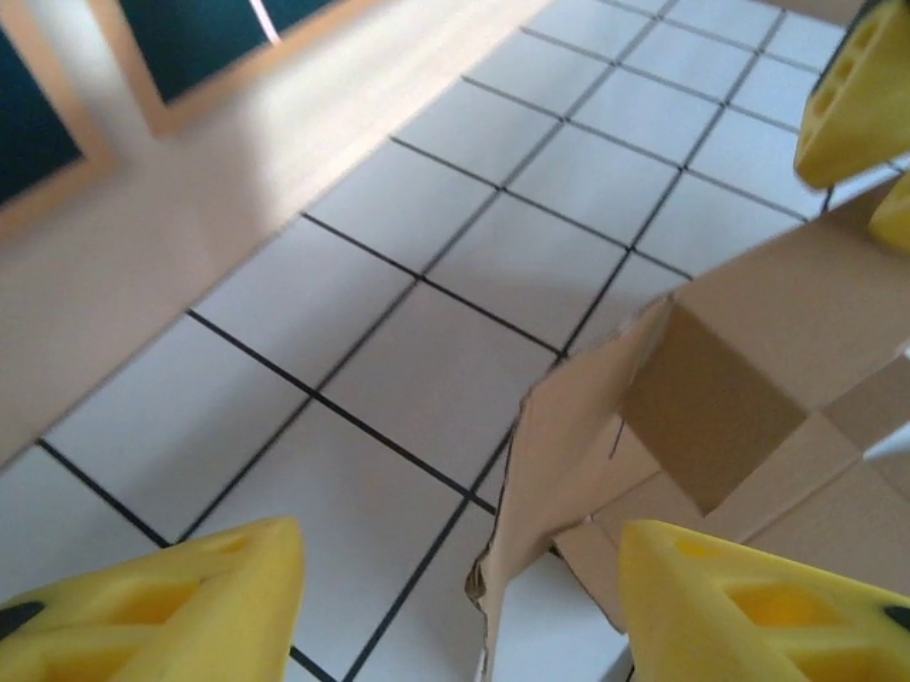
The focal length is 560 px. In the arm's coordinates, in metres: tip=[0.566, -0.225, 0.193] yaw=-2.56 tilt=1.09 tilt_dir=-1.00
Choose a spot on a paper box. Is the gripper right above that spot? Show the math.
Paper box: at (725, 418)
Where the gripper would land: (449, 671)
Offset right in the image ≈ 0.077 m
Offset up in the image ≈ 0.049 m
Image right, in the arm's axes = (cos(yaw), sin(yaw)) = (cos(-2.56), sin(-2.56)) = (-0.836, -0.549)
Image up, in the arm's axes = (-sin(yaw), cos(yaw)) = (0.549, -0.836)
Move = offset right × image right + offset up × image up = 0.077 × (-0.836, -0.549) + 0.049 × (0.549, -0.836) = (-0.037, -0.083) m
New position = tip + move = (0.566, -0.225) + (-0.037, -0.083) = (0.529, -0.308) m
Distance to move = √((-0.037)² + (-0.083)²) = 0.091 m
Lined up (within 0.02 m)? 0.091 ≥ 0.02, so no
